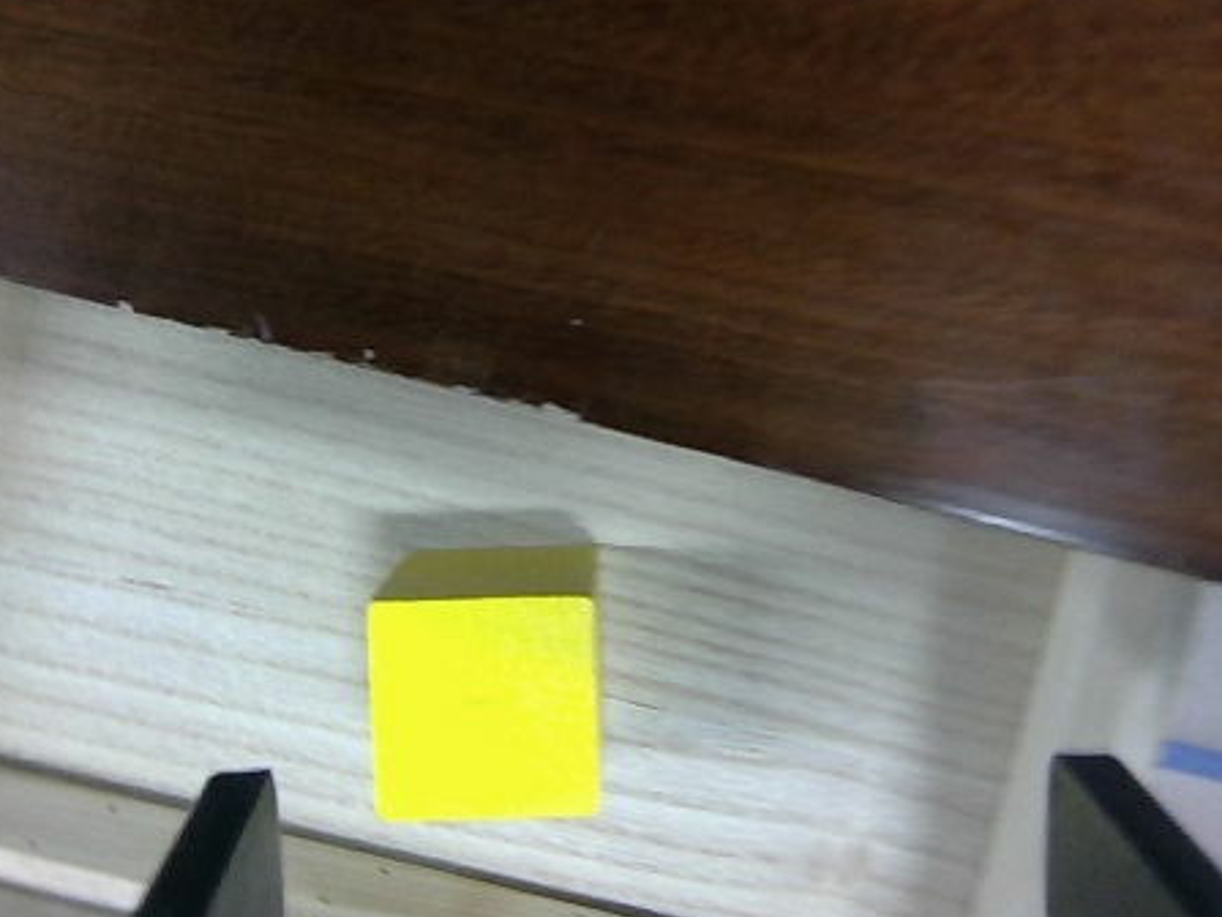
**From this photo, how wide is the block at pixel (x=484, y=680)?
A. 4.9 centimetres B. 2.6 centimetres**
A.

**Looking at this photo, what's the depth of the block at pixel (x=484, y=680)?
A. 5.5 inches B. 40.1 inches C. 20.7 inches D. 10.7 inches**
D.

